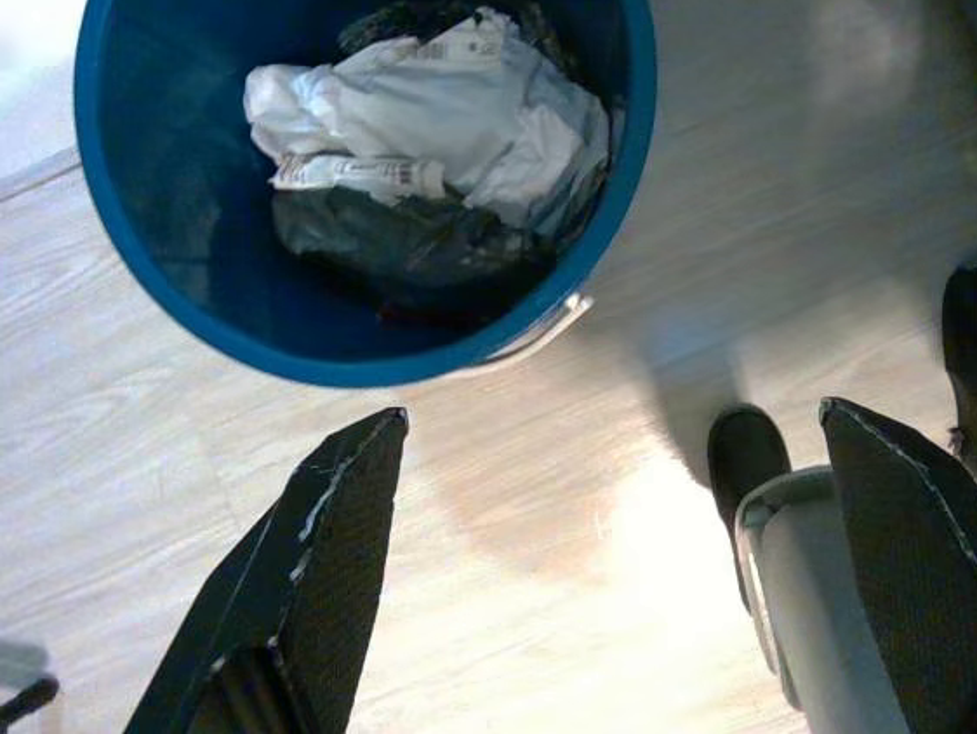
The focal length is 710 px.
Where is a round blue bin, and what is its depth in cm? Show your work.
Location: (160, 293)
Edges: (77, 144), (651, 144)
Size in pixels = 651 - 77 = 574 px
True size ~ 30.8 cm
Distance = focal length * true size / size in pixels = 710 * 30.8 / 574 = 38.1 cm
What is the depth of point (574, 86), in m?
0.50
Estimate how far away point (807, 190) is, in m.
0.62
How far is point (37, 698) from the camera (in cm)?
70.1
